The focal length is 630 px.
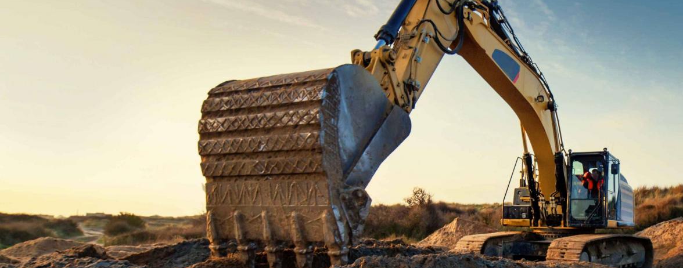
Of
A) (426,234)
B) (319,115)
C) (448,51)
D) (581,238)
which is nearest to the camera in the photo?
(319,115)

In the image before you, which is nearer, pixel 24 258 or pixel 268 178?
pixel 268 178

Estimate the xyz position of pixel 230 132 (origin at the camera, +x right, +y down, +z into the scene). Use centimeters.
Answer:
(-101, -1, 575)

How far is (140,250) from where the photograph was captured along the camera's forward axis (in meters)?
12.1

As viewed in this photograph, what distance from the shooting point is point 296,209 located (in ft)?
17.6

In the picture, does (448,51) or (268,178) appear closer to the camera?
(268,178)

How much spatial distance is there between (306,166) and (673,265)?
357 inches

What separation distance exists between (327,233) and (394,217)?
46.9 ft

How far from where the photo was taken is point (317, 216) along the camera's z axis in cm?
526

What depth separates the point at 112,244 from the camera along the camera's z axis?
18.7 metres

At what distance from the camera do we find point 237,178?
5723mm

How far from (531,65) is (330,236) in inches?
235

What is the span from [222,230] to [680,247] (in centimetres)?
1093

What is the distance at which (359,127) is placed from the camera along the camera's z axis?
5653 millimetres

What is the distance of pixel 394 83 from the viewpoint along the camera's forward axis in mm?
6303

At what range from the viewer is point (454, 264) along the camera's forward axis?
197 inches

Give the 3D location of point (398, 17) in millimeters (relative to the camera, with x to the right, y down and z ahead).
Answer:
(610, -1262, 6811)

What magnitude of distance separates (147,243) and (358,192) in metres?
13.6

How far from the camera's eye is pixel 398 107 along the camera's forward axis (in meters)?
6.03

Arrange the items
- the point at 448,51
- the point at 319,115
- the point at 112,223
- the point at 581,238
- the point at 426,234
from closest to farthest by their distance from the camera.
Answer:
the point at 319,115
the point at 448,51
the point at 581,238
the point at 426,234
the point at 112,223

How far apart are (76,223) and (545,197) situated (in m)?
18.8

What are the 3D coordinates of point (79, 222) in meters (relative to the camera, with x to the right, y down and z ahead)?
(-10.56, 3.57, 25.44)
